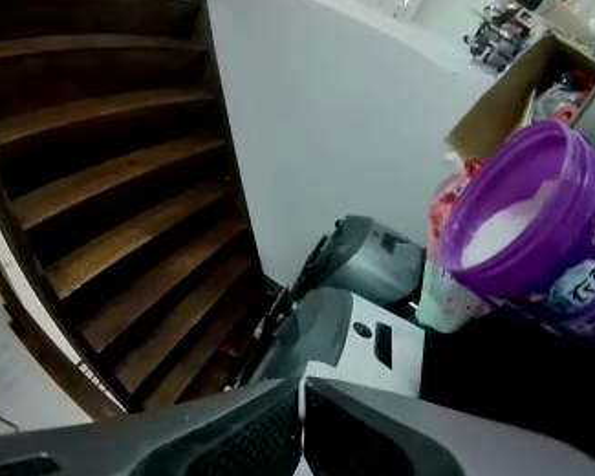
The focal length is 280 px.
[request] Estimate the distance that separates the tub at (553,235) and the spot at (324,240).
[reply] ~1384 millimeters
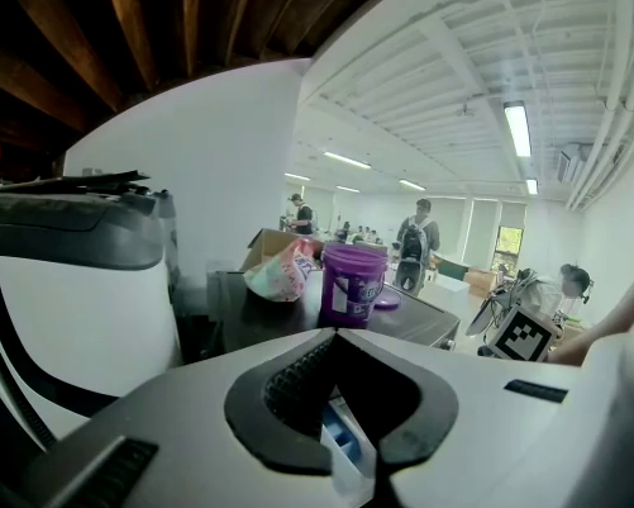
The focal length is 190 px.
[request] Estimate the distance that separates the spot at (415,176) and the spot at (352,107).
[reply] ~2953 millimeters
